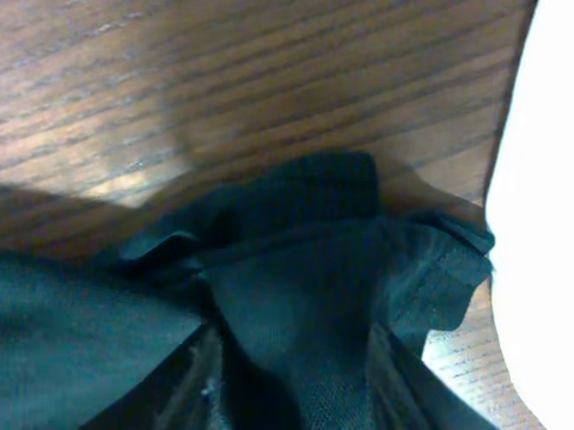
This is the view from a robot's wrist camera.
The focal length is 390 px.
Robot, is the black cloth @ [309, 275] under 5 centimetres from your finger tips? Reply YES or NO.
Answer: YES
